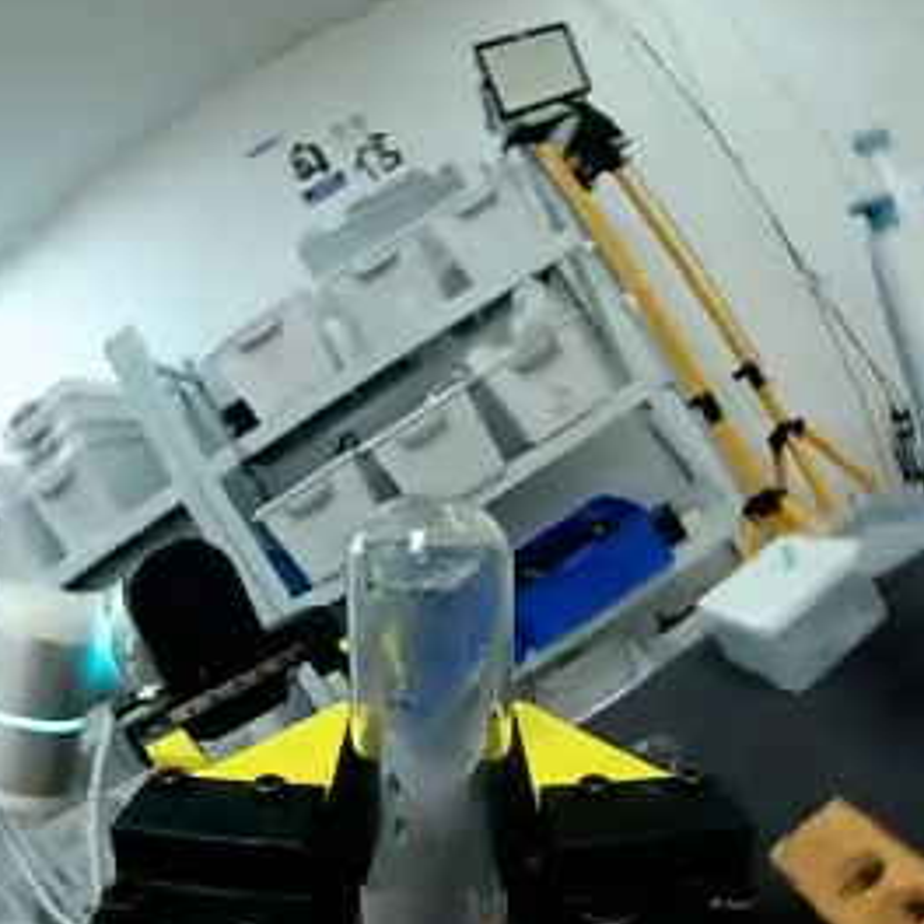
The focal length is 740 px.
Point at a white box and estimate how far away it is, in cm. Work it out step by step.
Location: (442, 456)
Endpoints: (397, 483), (480, 425)
Size in the image = sqrt((480 - 397)^2 + (483 - 425)^2) = 101 px
Real size ≈ 23.9 cm
Depth = focal length * real size / size in the image = 740 * 23.9 / 101 = 175.1 cm
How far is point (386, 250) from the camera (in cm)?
185.1
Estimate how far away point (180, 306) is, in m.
2.380
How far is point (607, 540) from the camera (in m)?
1.711
